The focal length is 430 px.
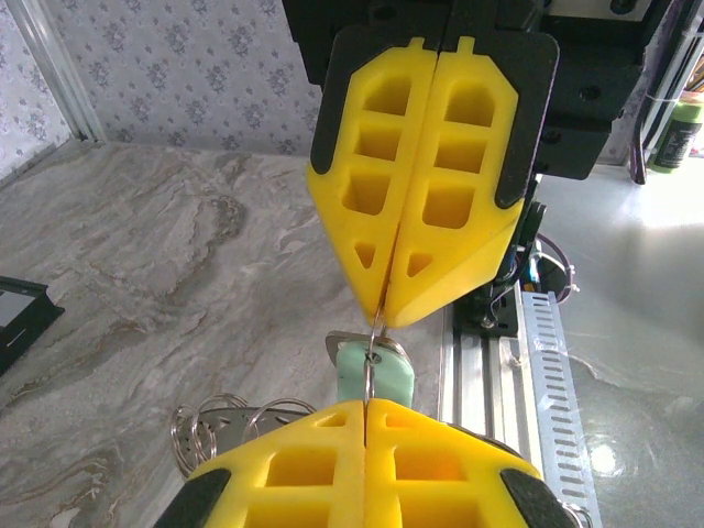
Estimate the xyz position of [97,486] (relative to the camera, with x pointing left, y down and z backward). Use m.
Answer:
(0.219, 0.187, -0.359)

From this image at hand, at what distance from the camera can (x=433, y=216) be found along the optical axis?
0.347ft

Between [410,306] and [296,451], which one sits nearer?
[296,451]

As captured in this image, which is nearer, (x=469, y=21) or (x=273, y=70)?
(x=469, y=21)

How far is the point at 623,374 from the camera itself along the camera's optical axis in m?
0.429

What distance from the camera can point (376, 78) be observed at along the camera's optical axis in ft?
0.335

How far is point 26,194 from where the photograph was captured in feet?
2.228

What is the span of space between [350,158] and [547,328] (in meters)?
0.437

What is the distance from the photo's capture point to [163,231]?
0.604 m

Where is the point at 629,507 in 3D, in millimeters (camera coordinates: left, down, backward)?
(-220, 196, -344)

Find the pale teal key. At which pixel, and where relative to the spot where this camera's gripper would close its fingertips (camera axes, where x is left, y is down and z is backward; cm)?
(394, 380), offset (-0.8, -0.5, -1.8)

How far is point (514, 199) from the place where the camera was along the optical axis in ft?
0.310

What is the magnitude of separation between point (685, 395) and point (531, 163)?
44.6 centimetres

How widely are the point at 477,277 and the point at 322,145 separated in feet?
0.164

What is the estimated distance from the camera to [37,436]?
1.283 ft

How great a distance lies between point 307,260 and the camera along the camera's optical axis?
21.98 inches

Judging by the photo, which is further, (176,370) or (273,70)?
(273,70)

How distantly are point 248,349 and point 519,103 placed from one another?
41.5 centimetres
